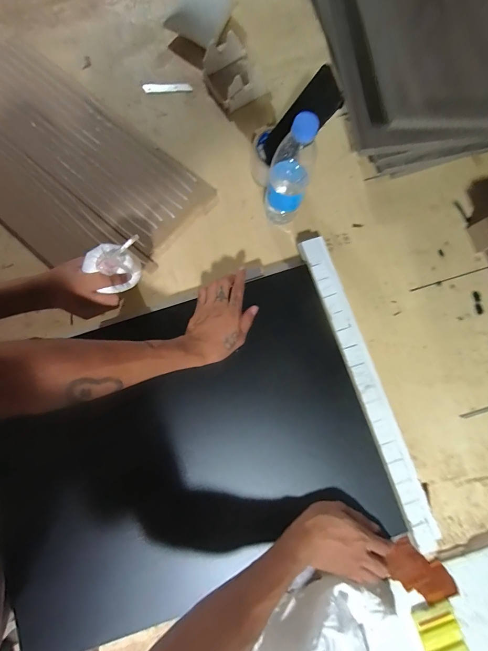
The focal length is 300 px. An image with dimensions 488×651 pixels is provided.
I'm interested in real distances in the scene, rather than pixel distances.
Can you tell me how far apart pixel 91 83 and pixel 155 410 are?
0.71 m

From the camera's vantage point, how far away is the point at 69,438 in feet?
1.55

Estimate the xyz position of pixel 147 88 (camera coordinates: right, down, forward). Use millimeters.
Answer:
(-205, -501, 635)

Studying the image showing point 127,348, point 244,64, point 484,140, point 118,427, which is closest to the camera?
point 127,348

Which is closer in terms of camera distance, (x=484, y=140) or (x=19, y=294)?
(x=19, y=294)

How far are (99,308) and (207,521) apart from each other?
14.09 inches

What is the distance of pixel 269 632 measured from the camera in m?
0.41

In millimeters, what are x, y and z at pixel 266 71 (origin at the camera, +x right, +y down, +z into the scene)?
(49, -542, 638)

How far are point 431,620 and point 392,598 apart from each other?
0.233ft

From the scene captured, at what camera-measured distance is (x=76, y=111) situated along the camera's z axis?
0.64 meters

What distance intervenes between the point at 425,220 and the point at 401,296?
16.2cm

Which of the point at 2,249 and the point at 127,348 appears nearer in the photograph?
the point at 127,348

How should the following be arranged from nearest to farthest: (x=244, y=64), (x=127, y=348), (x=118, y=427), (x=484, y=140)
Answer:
1. (x=127, y=348)
2. (x=118, y=427)
3. (x=484, y=140)
4. (x=244, y=64)

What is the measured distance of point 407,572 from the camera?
18.49 inches

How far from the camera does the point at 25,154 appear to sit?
1.983 ft

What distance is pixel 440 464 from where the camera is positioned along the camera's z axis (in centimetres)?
50.1

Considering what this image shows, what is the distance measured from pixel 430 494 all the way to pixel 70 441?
0.59 meters

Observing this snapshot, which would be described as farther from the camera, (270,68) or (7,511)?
(270,68)

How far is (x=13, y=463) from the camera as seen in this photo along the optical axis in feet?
1.43

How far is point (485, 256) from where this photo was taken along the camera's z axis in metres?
0.56

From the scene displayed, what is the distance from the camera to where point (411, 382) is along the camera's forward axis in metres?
0.53

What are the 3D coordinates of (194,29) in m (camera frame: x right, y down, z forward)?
(-0.110, -0.664, 0.672)

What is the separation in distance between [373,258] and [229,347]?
331mm
